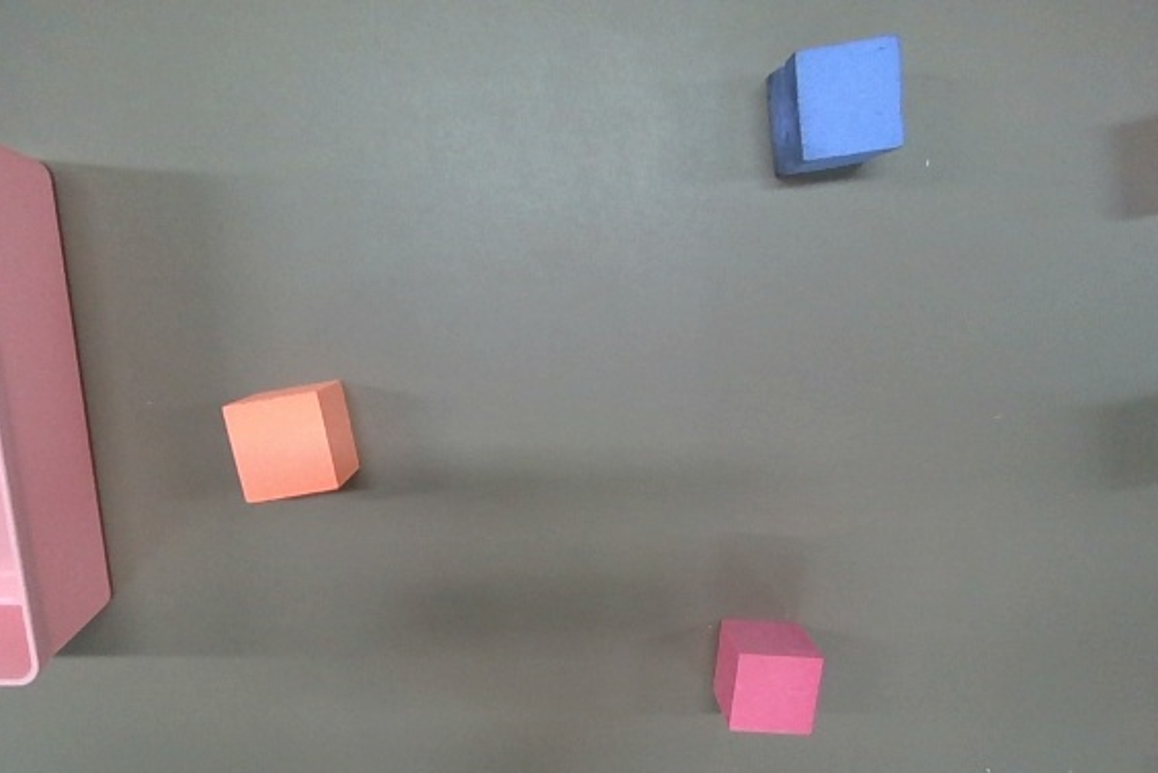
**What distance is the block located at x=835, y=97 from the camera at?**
44.6 cm

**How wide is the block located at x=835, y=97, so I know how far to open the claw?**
7.4 cm

